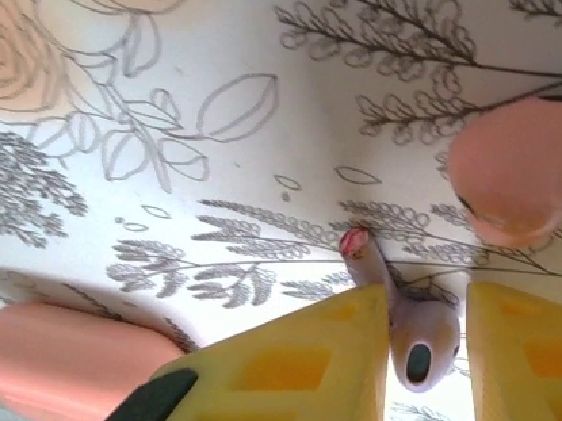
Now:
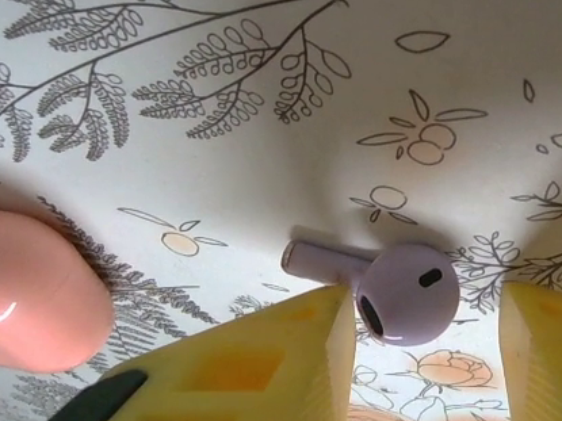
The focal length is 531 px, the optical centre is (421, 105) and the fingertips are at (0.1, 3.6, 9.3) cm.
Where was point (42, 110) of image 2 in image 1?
[199, 277]
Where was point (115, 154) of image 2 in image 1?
[248, 309]
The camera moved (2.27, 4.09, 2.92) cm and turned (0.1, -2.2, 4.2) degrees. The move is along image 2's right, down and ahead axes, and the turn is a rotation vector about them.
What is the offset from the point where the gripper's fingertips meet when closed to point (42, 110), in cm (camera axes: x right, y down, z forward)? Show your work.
Match in image 1: (199, 277)
Lens distortion: small
With the camera's turn undone = (199, 277) rotated by (-0.1, 2.2, -4.2) degrees = (235, 290)
Parallax in x = 235 - 42 = 193 px
Pixels from centre = 235 - 421 = -186 px
Depth = (focal length * move right - pixels from centre * move ahead) / parallax = (531 * 2.27 - (-186) * 2.92) / 193 = (1205.37 - (-543.12)) / 193 = 1748.49 / 193 = 9.1 cm
Right of the camera = (x - centre x) * depth / focal length = (42 - 421) * 9.1 / 531 = -6.5 cm
Down from the camera = (y - centre y) * depth / focal length = (110 - 105) * 9.1 / 531 = 0.1 cm
From the fingertips = (right, down, depth) - fingertips = (-6.5, 0.1, 9.1) - (0.1, 3.6, 9.3) = (-6.6, -3.5, -0.2) cm
Would closing now pinch that exact spot? no
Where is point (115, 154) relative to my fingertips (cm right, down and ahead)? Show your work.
Match in image 1: (248, 309)
Lens distortion: small
With the camera's turn undone = (248, 309) rotated by (-0.1, 2.2, -4.2) degrees = (285, 319)
Parallax in x = 285 - 115 = 170 px
Pixels from centre = 285 - 421 = -136 px
Depth = (focal length * move right - pixels from centre * move ahead) / parallax = (531 * 2.27 - (-136) * 2.92) / 170 = (1205.37 - (-397.12)) / 170 = 1602.49 / 170 = 9.4 cm
Right of the camera = (x - centre x) * depth / focal length = (115 - 421) * 9.4 / 531 = -5.4 cm
Down from the camera = (y - centre y) * depth / focal length = (154 - 105) * 9.4 / 531 = 0.9 cm
From the fingertips = (right, down, depth) - fingertips = (-5.4, 0.9, 9.4) - (0.1, 3.6, 9.3) = (-5.5, -2.7, 0.1) cm
Would closing now pinch that exact spot? no
